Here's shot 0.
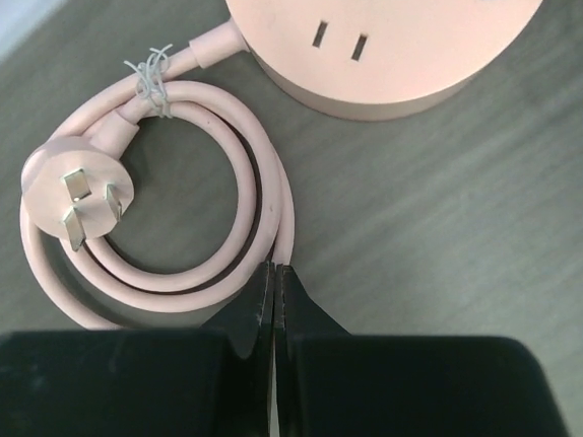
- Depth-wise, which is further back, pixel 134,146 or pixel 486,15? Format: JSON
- {"result": "pixel 134,146"}
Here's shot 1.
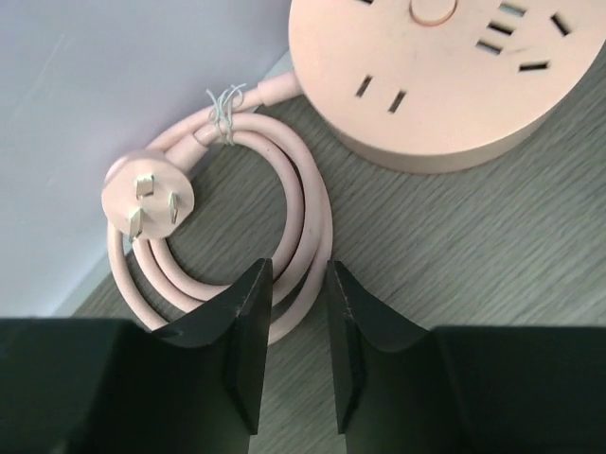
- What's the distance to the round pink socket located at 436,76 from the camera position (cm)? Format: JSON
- {"result_cm": 11.7}
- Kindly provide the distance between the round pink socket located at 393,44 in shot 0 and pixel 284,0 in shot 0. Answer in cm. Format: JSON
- {"result_cm": 3.8}
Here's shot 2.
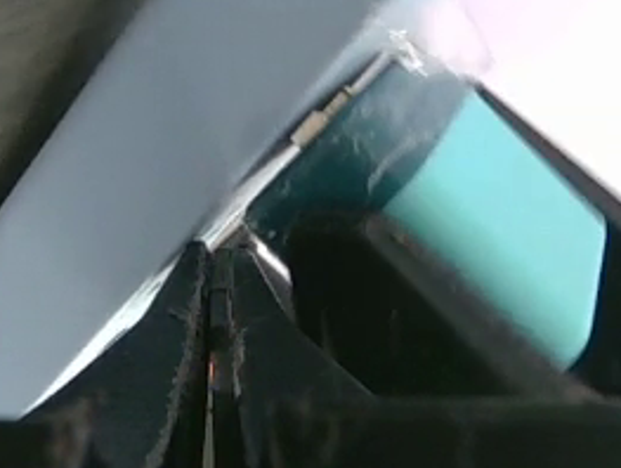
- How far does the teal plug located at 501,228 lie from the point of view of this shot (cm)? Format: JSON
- {"result_cm": 13.0}
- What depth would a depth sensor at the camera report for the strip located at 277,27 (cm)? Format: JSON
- {"result_cm": 11.9}
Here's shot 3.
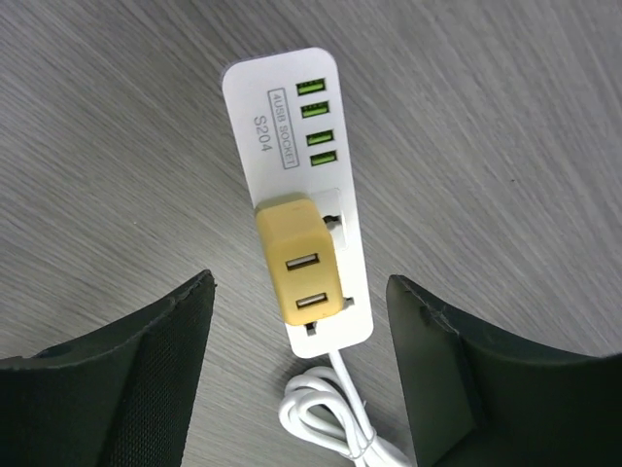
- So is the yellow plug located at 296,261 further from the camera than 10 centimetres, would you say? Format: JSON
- {"result": true}
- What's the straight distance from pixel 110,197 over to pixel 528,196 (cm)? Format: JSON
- {"result_cm": 24.7}
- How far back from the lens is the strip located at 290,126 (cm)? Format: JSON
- {"result_cm": 16.3}
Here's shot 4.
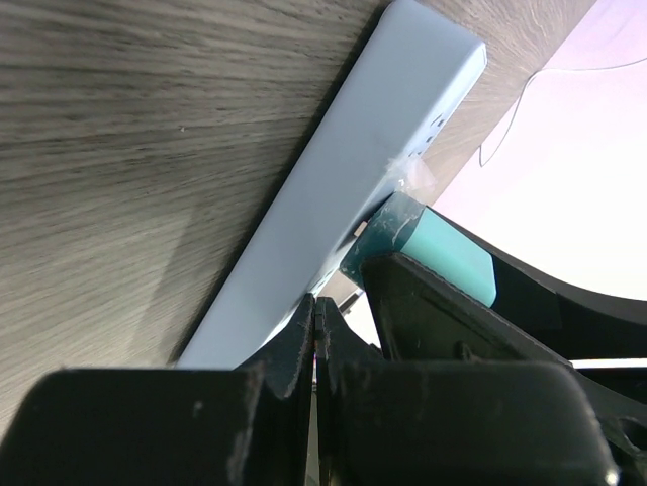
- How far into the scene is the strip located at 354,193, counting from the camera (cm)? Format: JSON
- {"result_cm": 12.0}
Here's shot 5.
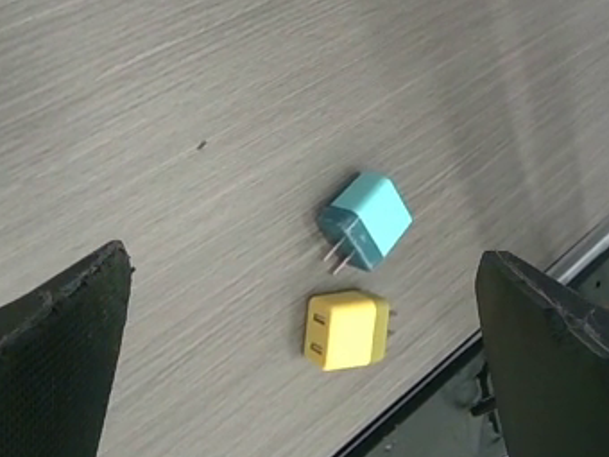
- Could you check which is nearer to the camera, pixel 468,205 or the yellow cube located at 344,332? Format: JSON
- {"result": "yellow cube located at 344,332"}
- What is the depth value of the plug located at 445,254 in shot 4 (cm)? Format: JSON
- {"result_cm": 12.5}
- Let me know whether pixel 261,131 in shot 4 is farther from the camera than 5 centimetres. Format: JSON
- {"result": true}
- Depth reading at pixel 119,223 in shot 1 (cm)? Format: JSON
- {"result_cm": 15.0}
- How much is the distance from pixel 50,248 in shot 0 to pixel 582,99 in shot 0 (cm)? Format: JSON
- {"result_cm": 21.9}
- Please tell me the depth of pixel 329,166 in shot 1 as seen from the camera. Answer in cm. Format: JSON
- {"result_cm": 16.0}
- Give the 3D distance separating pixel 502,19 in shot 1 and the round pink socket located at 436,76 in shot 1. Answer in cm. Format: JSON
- {"result_cm": 2.5}
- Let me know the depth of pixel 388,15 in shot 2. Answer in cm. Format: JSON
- {"result_cm": 11.6}
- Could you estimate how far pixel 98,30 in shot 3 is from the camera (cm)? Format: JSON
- {"result_cm": 16.1}
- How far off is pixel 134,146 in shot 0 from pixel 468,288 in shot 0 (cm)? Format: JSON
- {"result_cm": 14.6}
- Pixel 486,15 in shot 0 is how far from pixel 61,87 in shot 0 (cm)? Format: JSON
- {"result_cm": 16.4}
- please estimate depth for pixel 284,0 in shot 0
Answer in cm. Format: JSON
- {"result_cm": 12.9}
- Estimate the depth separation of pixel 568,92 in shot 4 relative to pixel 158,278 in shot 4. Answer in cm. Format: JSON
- {"result_cm": 50.0}
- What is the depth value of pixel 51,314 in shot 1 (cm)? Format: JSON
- {"result_cm": 21.2}
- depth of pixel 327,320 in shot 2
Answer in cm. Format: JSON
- {"result_cm": 12.7}
